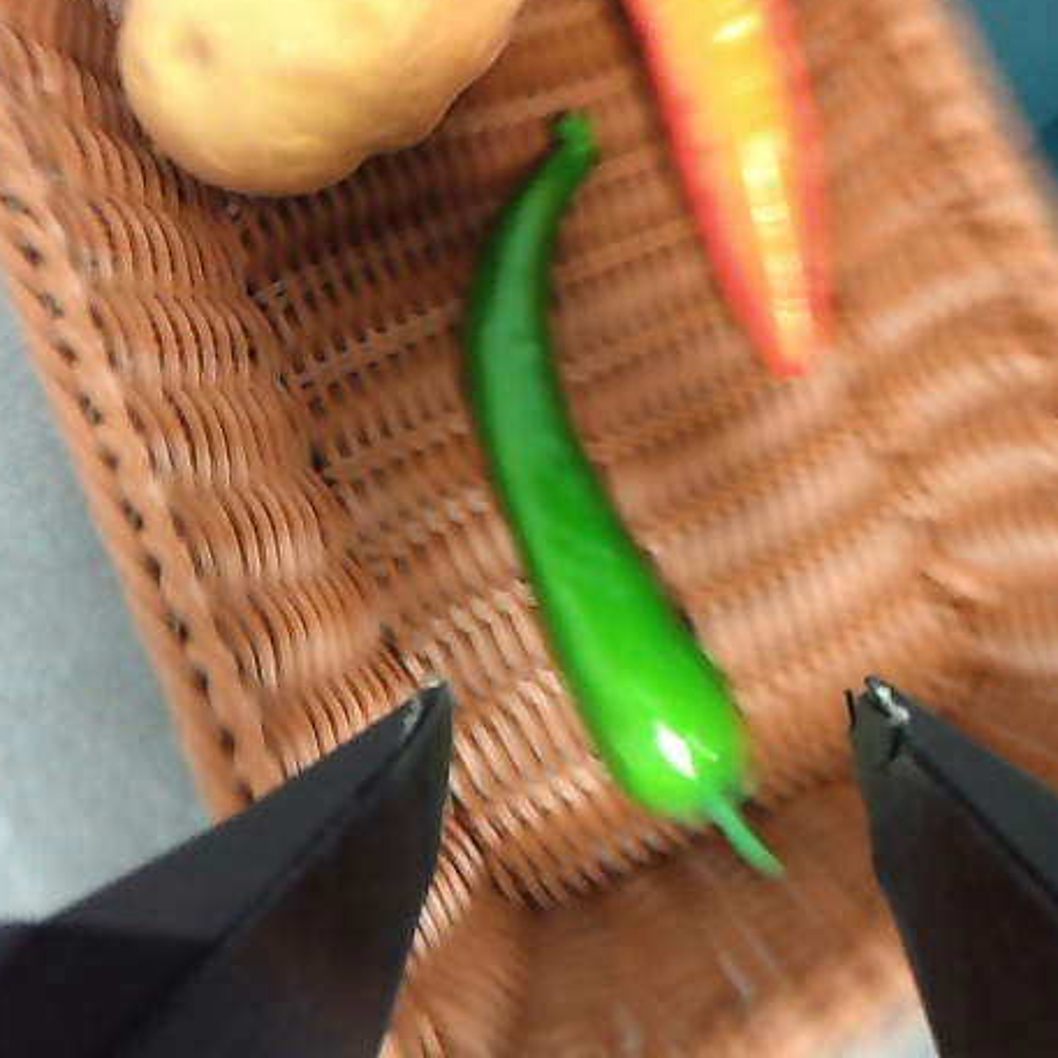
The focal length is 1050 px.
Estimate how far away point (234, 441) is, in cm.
21.3
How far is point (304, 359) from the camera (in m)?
0.24
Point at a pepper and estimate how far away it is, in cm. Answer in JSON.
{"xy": [582, 529], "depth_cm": 21.9}
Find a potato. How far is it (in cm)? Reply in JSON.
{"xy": [304, 49], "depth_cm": 20.7}
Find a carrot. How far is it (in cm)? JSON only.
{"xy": [746, 133], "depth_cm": 23.2}
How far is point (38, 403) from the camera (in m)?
0.25
